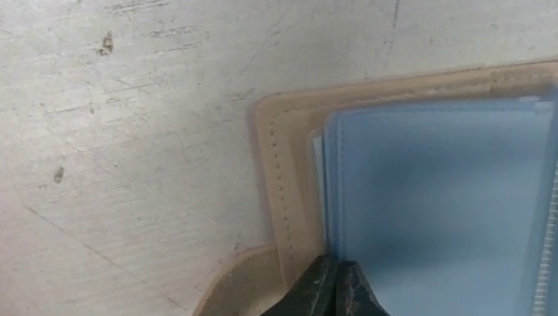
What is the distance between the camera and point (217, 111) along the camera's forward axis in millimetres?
133

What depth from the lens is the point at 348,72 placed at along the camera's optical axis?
0.13m

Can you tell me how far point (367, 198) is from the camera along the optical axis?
0.14 metres

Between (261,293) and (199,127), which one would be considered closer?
(199,127)

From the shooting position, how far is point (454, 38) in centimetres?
12.9

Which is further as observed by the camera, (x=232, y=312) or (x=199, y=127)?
(x=232, y=312)

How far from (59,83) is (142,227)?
3.9 centimetres

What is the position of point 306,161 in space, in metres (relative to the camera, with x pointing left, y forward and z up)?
(-0.007, 0.139, -0.001)

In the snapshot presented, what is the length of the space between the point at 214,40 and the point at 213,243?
0.175ft

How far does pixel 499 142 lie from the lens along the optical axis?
13.4 centimetres

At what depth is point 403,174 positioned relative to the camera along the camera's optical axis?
0.451 ft

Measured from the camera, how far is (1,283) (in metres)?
0.15

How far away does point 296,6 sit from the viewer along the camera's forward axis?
0.12 meters

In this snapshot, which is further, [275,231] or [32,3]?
[275,231]

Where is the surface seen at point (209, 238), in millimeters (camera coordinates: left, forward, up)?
(18, 147, -22)

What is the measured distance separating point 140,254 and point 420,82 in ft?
0.28

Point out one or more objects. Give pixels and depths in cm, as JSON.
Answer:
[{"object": "tan cover", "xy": [285, 164], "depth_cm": 13.9}]

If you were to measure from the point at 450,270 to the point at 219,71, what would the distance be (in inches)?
3.25
